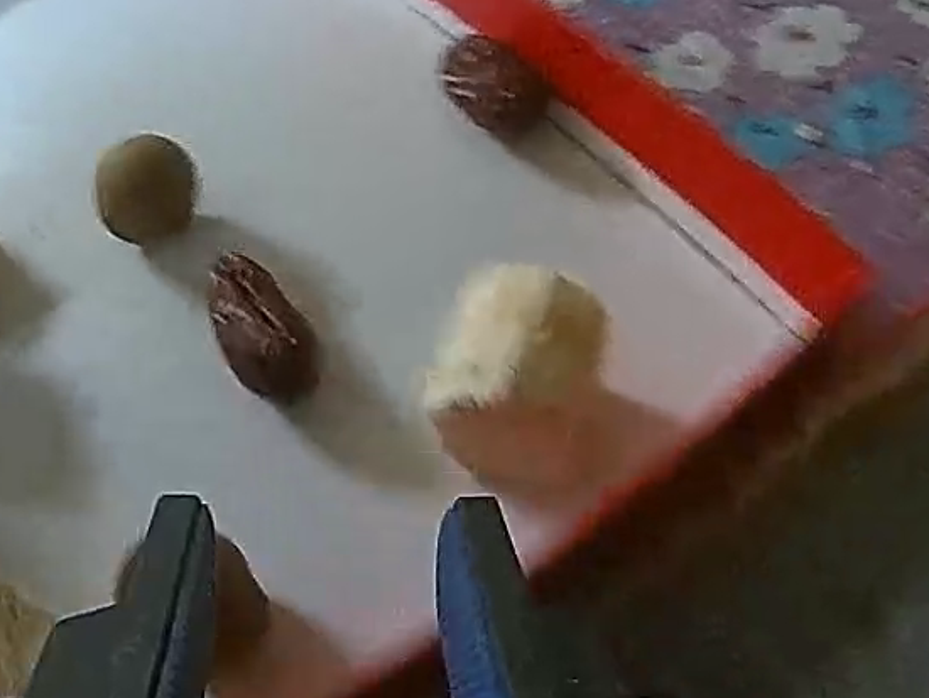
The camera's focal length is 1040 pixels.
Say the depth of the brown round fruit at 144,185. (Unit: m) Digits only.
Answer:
0.203
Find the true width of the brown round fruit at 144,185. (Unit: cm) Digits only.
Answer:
2.1
